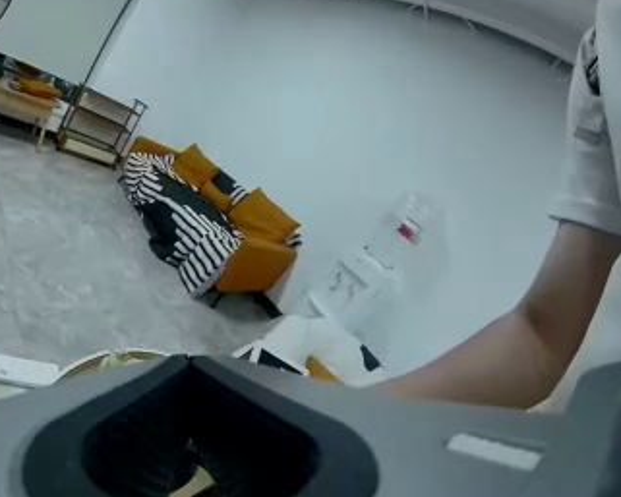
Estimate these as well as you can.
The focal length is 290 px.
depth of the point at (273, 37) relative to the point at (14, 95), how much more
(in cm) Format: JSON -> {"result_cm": 134}
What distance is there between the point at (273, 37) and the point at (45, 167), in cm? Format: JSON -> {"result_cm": 259}
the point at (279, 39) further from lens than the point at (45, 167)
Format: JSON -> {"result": true}
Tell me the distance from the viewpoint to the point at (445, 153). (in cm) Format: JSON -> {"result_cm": 203}
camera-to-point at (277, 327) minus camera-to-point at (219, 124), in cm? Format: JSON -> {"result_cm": -127}
